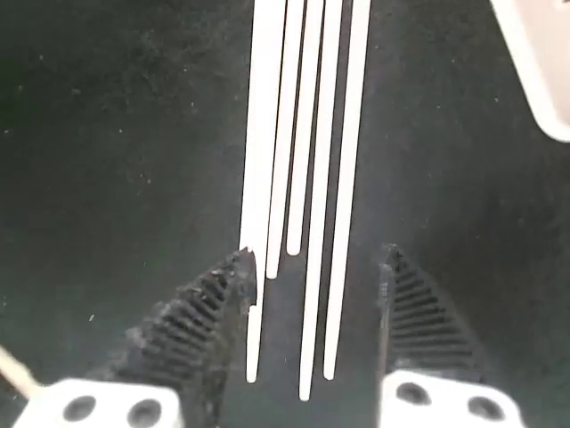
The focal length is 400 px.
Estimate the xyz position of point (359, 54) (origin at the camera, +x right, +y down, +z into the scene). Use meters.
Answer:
(0.030, -0.059, 0.155)

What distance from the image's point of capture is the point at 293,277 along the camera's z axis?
176 mm

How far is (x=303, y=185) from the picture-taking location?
0.545ft

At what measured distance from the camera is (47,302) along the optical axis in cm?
17.1

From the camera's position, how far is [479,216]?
17.5 centimetres

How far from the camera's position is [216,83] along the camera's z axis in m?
0.15

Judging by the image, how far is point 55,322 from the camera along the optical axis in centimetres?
17.3

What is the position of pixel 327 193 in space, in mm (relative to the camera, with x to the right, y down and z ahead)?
(20, -6, 168)

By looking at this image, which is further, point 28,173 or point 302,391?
point 302,391

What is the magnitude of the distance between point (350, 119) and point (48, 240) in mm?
131

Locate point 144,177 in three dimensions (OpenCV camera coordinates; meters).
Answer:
(-0.054, -0.012, 0.161)

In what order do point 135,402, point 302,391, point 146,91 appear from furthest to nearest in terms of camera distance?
point 302,391
point 146,91
point 135,402

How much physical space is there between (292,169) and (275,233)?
28 millimetres

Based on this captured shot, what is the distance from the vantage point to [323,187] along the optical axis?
16.7cm

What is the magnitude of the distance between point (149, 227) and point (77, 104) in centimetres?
5.4

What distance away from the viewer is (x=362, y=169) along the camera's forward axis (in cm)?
16.7

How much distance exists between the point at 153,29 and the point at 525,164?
158 mm

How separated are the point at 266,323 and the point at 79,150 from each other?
0.345 feet

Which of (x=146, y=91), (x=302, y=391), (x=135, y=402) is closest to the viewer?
(x=135, y=402)

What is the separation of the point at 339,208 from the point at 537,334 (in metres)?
0.12

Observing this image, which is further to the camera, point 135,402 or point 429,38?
point 429,38

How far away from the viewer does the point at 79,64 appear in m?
0.15
